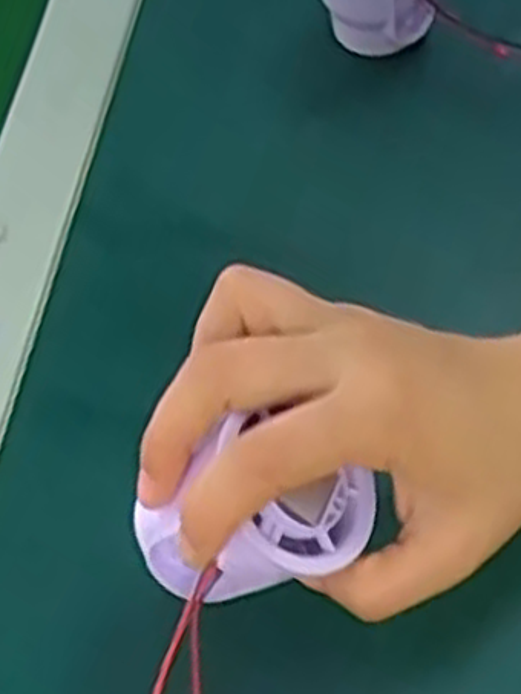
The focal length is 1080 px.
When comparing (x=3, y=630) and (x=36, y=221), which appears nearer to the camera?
(x=3, y=630)

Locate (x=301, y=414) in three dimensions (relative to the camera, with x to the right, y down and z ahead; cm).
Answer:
(1.0, 1.7, 26.7)

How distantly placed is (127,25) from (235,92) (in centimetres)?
6.5

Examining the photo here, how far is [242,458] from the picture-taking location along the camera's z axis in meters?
0.263

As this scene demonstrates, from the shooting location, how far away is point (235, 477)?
0.262m

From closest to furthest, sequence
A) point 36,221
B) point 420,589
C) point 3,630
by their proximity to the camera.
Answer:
point 420,589 → point 3,630 → point 36,221

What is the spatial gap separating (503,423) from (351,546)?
0.054 meters

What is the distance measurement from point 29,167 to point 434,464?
0.255 metres

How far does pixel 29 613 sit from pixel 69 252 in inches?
5.96

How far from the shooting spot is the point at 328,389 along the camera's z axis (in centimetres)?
27.7

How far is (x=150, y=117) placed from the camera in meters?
0.469

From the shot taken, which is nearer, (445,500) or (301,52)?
(445,500)

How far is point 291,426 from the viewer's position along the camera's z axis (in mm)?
266

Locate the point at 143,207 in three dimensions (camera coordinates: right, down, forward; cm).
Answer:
(-4.7, -5.6, 45.0)

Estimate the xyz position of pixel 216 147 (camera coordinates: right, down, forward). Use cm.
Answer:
(-1.7, -8.1, 45.6)

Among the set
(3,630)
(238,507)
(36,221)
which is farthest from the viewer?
(36,221)

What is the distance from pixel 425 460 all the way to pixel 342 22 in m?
0.248

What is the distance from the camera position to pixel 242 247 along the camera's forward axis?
439 mm

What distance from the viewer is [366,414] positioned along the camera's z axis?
269mm

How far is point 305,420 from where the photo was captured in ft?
0.874

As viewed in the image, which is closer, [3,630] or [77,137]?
[3,630]

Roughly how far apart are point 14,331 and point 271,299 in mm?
163

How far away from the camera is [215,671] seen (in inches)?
13.11
